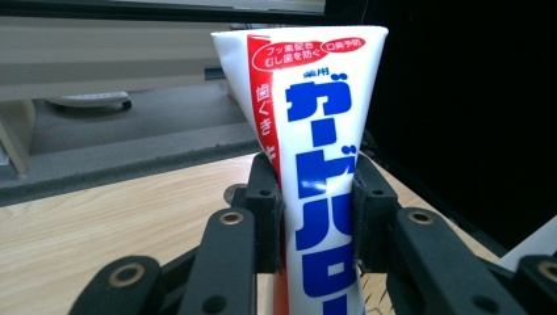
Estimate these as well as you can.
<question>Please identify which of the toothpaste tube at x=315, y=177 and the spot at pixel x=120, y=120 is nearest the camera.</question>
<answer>toothpaste tube at x=315, y=177</answer>
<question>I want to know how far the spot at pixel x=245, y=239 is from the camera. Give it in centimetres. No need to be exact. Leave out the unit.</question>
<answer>6</answer>
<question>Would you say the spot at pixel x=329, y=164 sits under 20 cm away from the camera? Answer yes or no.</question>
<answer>Yes</answer>
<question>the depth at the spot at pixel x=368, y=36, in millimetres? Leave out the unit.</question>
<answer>82</answer>
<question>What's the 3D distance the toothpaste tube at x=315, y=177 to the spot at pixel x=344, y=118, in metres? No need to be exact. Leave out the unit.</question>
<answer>0.02</answer>
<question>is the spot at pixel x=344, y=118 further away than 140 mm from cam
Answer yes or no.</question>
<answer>No</answer>
